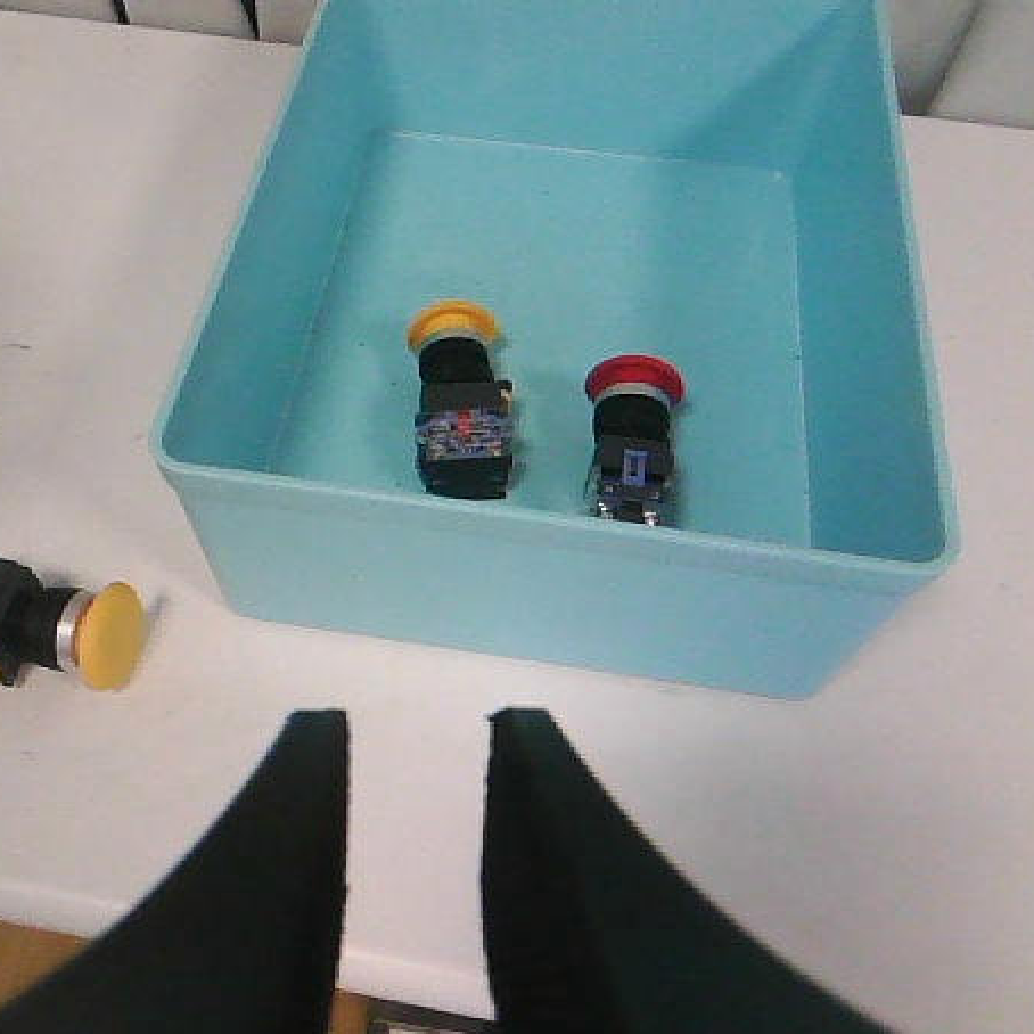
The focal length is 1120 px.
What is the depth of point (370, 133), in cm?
56.2
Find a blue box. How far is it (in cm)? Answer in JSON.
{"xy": [645, 176], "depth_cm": 55.7}
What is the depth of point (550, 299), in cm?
51.1
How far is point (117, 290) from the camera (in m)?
0.52
